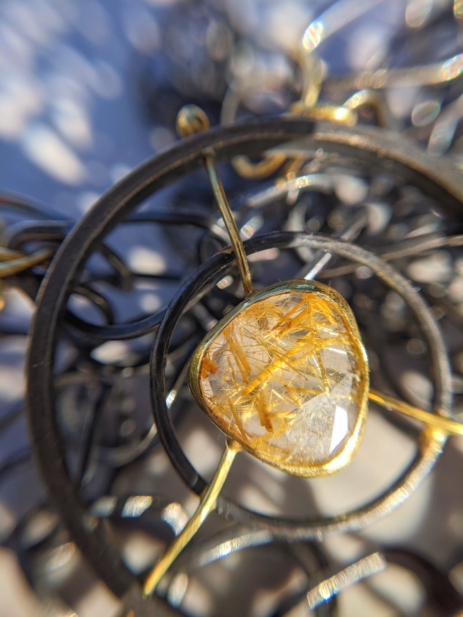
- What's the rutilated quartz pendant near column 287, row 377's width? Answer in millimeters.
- ~13 mm.
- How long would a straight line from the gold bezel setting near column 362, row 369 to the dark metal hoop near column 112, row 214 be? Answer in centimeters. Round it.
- ~2 cm.
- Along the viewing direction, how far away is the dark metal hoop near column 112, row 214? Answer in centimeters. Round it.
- ~3 cm.
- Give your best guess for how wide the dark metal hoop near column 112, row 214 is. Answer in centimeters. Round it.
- ~3 cm.
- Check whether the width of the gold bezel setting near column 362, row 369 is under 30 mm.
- Yes.
